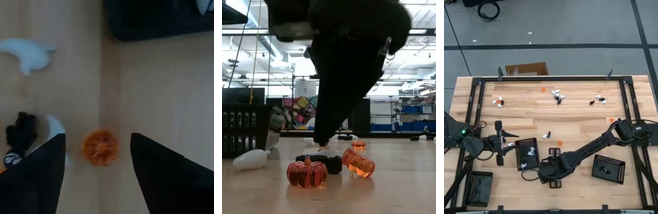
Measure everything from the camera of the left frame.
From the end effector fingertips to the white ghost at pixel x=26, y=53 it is seven centimetres.
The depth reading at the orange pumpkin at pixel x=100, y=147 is twelve centimetres.
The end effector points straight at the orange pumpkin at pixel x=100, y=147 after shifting zero centimetres to the right and one centimetre down.
